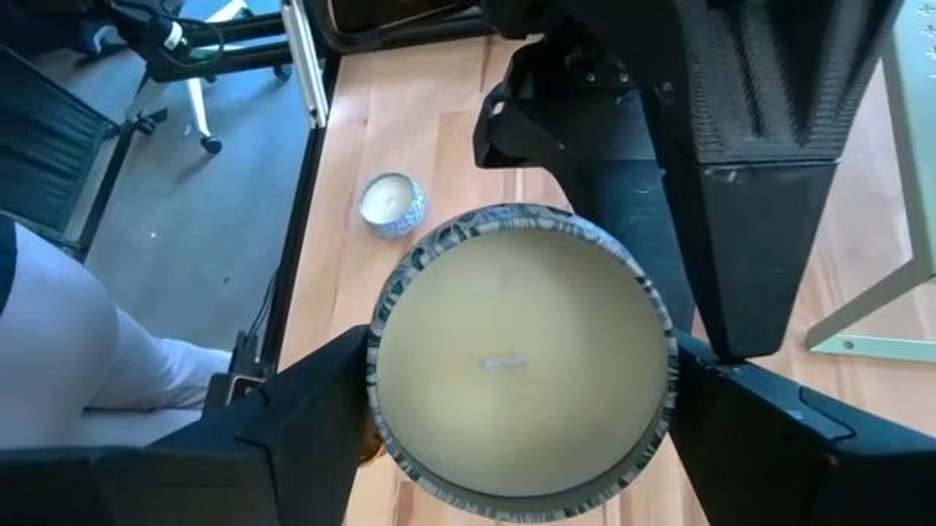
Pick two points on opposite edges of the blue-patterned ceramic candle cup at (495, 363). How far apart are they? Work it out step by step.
Real size ≈ 5.9 cm
Endpoints: (367, 363), (676, 363)
Size in the image = 676 − 367 = 309 px
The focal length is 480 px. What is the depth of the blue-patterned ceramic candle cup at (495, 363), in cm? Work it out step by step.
Distance = focal length × real size ÷ size in the image = 480 × 5.9 ÷ 309 = 9.2 cm
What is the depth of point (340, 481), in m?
0.083
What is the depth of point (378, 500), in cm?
39.6
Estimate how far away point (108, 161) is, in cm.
187.9
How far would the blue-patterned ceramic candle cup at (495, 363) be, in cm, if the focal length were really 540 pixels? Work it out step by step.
Distance = focal length × real size ÷ size in the image = 540 × 5.9 ÷ 309 = 10.3 cm
